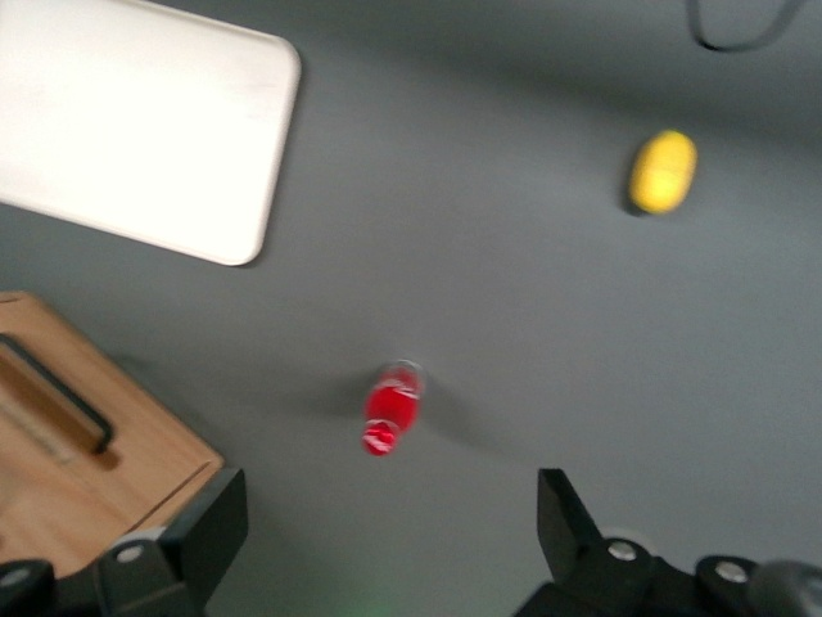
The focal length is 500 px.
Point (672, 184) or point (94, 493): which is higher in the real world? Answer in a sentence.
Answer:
Point (94, 493) is higher.
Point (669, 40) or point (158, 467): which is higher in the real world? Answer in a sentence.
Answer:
Point (158, 467) is higher.
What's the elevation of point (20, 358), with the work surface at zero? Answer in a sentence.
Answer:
Its height is 0.129 meters.
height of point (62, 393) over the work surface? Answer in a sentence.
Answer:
Its height is 0.132 meters.
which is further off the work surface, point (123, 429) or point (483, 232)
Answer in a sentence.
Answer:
Point (123, 429) is higher.
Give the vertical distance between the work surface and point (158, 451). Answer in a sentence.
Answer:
Its height is 0.069 meters.
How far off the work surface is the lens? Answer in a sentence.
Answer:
The camera is at 0.603 meters.
